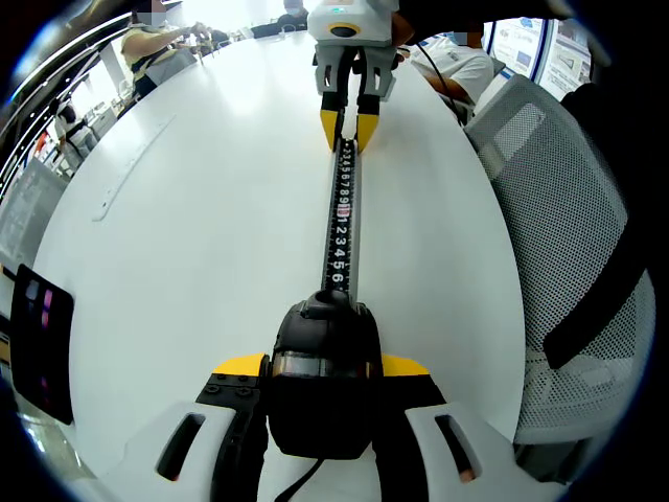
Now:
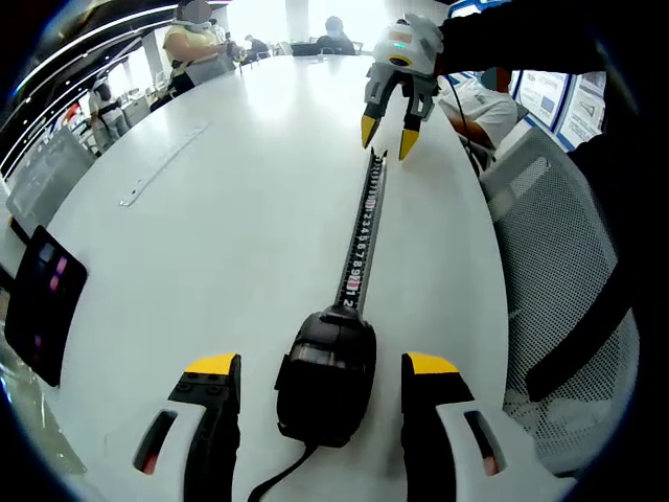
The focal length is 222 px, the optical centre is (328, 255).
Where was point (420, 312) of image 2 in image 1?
[422, 283]
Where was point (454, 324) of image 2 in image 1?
[460, 293]
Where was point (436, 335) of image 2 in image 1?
[443, 307]
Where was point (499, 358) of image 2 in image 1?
[512, 324]
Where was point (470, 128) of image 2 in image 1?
[448, 84]
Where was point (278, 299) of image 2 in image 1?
[261, 291]
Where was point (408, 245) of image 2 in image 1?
[398, 209]
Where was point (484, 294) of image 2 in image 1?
[488, 255]
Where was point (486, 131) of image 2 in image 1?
[463, 87]
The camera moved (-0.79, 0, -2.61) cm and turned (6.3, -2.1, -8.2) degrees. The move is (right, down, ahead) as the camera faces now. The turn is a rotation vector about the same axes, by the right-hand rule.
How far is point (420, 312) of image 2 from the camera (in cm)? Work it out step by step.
Match in image 1: (422, 283)
Lens distortion: too large to triangulate
Depth by eye ≈ 19.6 cm
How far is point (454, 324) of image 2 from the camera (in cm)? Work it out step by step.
Match in image 1: (460, 293)
Lens distortion: too large to triangulate
Depth by eye ≈ 18.8 cm
